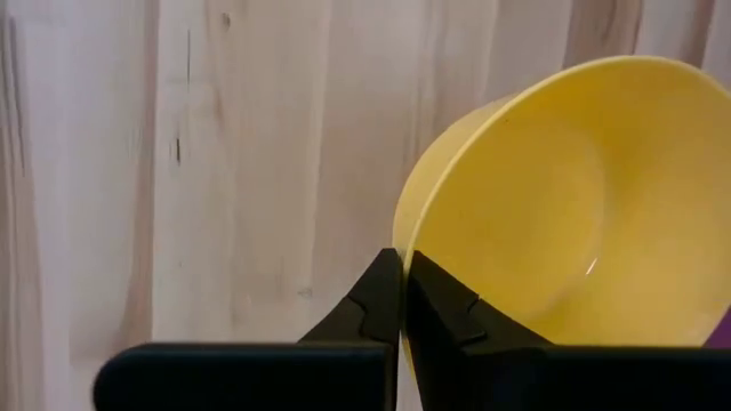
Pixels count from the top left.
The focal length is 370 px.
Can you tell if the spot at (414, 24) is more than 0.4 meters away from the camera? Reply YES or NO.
NO

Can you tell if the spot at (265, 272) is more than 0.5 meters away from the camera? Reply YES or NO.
NO

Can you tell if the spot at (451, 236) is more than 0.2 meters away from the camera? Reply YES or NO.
NO

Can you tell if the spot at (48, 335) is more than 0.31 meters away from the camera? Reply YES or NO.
NO

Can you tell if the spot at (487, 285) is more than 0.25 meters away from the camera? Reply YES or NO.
NO

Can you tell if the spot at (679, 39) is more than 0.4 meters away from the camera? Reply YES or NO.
NO

